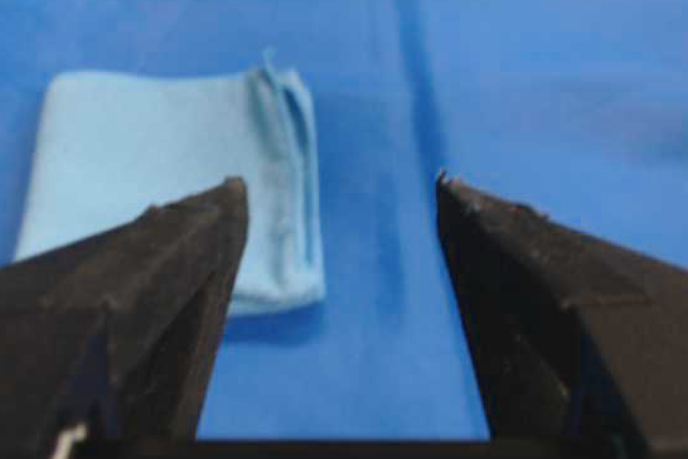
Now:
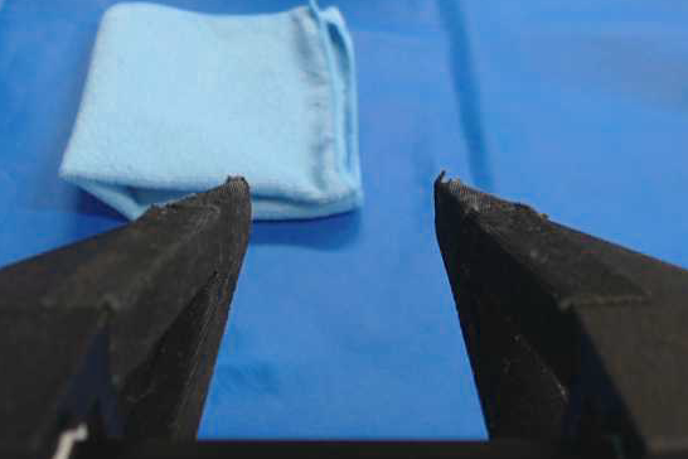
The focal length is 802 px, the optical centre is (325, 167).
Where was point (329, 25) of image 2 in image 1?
[286, 92]
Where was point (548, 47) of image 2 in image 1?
[514, 96]
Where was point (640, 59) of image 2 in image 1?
[608, 106]
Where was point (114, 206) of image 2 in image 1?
hidden
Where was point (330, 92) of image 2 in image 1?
[289, 169]
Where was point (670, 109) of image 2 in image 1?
[639, 163]
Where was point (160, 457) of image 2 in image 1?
on the gripper
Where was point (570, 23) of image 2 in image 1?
[536, 66]
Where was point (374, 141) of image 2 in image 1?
[336, 218]
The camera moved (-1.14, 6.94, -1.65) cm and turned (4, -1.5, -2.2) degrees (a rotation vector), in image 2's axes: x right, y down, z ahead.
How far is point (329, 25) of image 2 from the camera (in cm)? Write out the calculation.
Same point in image 1: (286, 92)
Lens distortion: small
With the camera's turn undone = (286, 92) rotated by (-4, 1.5, 2.2) degrees = (309, 147)
Shift in y = 147 − 25 = 122 px
Pixels from centre = 147 − 167 = -20 px
Depth = (focal length × move down − pixels from centre × move ahead) / shift = (802 × 6.94 − (-20) × (-1.65)) / 122 = (5565.88 − 33) / 122 = 5532.88 / 122 = 45.4 cm
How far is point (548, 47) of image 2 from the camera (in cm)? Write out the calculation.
Same point in image 1: (514, 96)
Lens distortion: small
With the camera's turn undone = (514, 96) rotated by (-4, 1.5, 2.2) degrees = (537, 160)
Shift in y = 160 − 47 = 113 px
Pixels from centre = 160 − 167 = -7 px
Depth = (focal length × move down − pixels from centre × move ahead) / shift = (802 × 6.94 − (-7) × (-1.65)) / 113 = (5565.88 − 11.55) / 113 = 5554.33 / 113 = 49.2 cm
